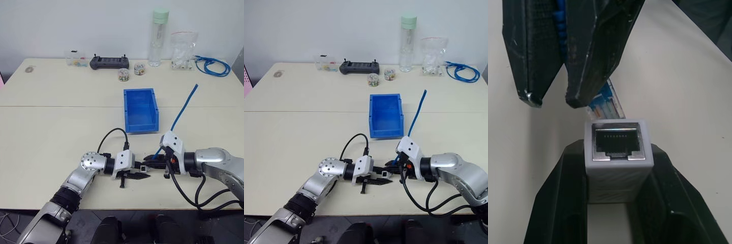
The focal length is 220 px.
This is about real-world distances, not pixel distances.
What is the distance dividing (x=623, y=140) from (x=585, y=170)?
0.016 m

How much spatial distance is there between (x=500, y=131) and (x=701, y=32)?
187mm

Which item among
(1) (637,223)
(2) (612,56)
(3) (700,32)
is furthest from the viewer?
(3) (700,32)

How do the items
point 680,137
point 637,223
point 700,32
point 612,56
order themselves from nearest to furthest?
point 612,56
point 637,223
point 680,137
point 700,32

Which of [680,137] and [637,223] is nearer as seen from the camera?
[637,223]

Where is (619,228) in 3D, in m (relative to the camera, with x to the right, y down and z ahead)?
(0.004, 0.040, 0.083)

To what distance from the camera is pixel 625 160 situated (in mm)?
68

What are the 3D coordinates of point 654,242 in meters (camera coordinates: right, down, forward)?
(0.014, 0.037, 0.067)

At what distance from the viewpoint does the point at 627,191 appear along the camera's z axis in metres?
0.081

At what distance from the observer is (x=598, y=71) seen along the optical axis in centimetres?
6.1

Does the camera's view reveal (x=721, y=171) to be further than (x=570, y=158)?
Yes

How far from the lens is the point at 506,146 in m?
0.111

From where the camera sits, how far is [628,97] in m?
0.138

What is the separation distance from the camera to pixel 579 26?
0.179 feet

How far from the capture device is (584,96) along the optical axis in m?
0.061

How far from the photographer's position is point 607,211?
87mm

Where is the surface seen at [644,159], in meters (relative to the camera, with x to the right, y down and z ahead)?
(0.010, 0.012, 0.069)

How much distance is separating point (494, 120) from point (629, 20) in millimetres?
98

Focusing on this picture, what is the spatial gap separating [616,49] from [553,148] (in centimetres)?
6.6

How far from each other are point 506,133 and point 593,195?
0.065m

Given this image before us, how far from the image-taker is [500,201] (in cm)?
9.0

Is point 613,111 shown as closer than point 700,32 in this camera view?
Yes
